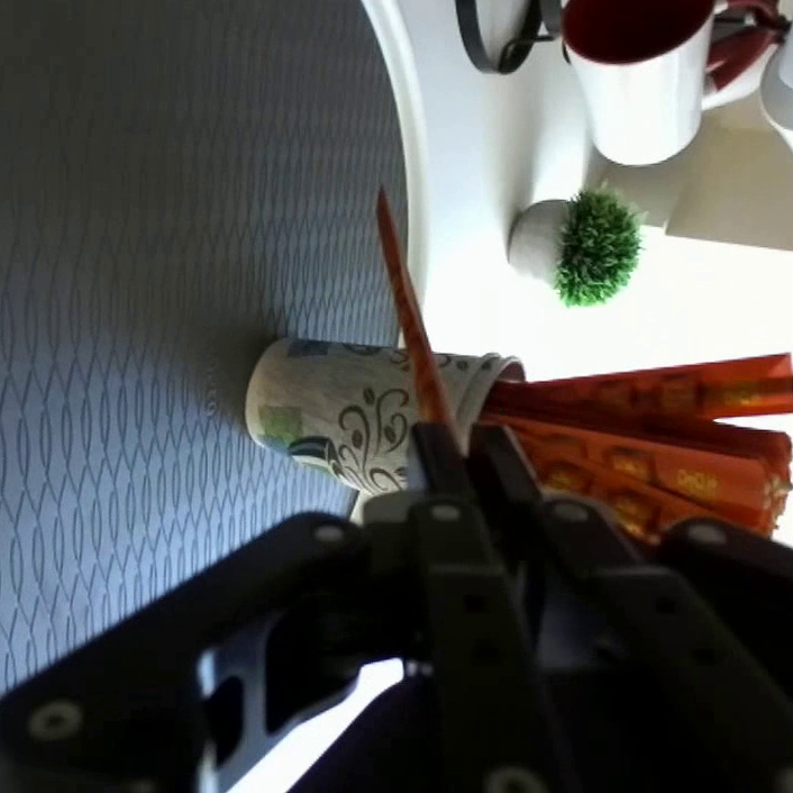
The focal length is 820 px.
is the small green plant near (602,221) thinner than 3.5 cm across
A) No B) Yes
A)
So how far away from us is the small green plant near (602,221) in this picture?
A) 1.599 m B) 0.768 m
B)
